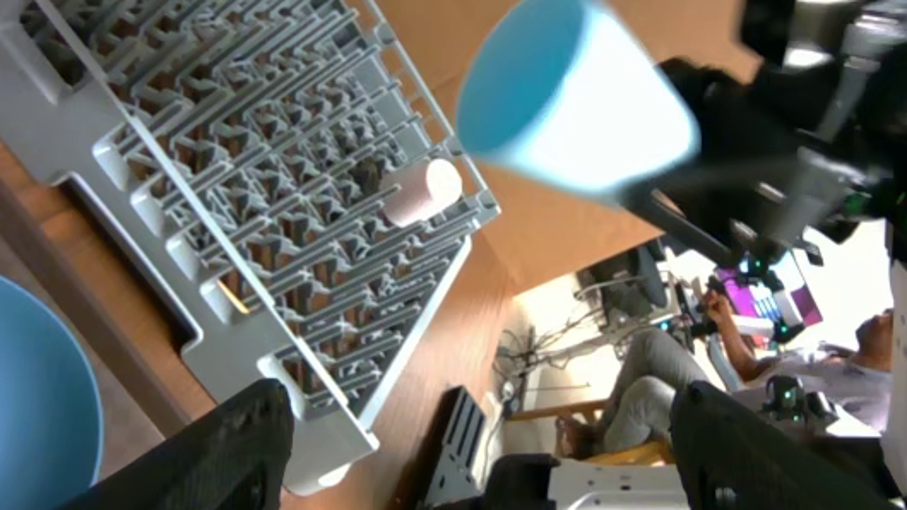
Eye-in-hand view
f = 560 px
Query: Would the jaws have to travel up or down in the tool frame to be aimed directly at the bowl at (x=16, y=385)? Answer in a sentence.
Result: For pointing at the bowl at (x=16, y=385), the required vertical shift in the gripper's frame is down.
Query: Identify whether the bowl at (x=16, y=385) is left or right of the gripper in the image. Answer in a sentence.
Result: The lateral correction needed for the bowl at (x=16, y=385) is to the left.
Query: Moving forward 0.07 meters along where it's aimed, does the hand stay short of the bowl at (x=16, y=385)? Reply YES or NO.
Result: YES
